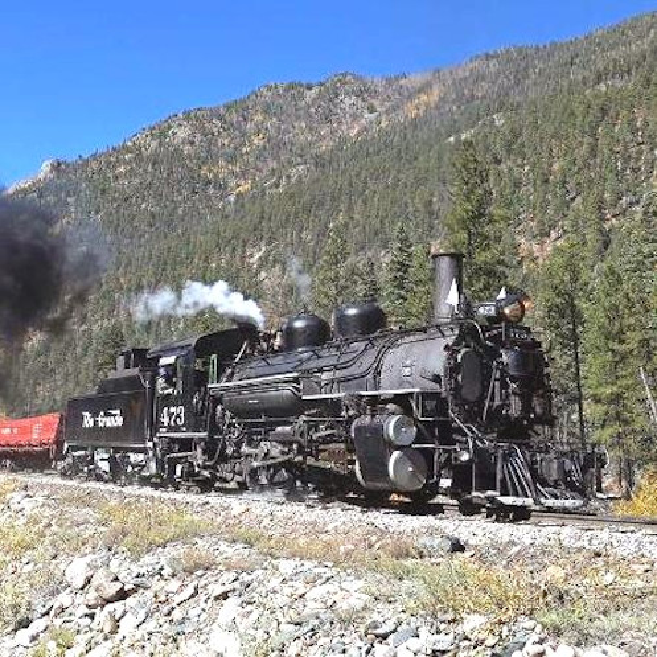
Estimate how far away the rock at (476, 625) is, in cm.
638.3
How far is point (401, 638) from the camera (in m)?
6.605
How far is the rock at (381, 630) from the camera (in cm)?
681.2
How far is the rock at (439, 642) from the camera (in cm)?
631.6
